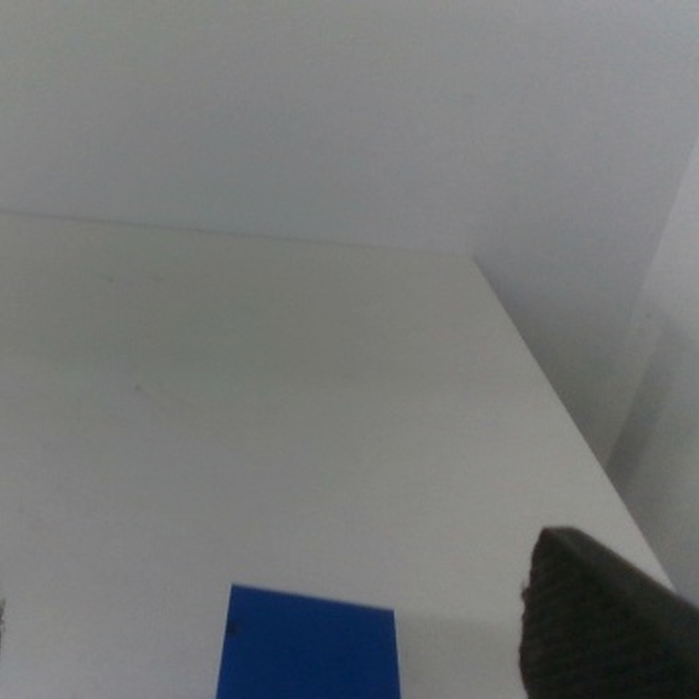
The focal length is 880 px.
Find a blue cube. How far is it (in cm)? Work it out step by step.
Location: (311, 643)
Edge pixels: (224, 641), (395, 641)
Apparent size = 395 - 224 = 171 px
Physical size ≈ 5.0 cm
Depth = focal length * physical size / apparent size = 880 * 5.0 / 171 = 25.7 cm
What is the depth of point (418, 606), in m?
0.340
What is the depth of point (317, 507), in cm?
38.6
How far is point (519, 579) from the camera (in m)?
0.358
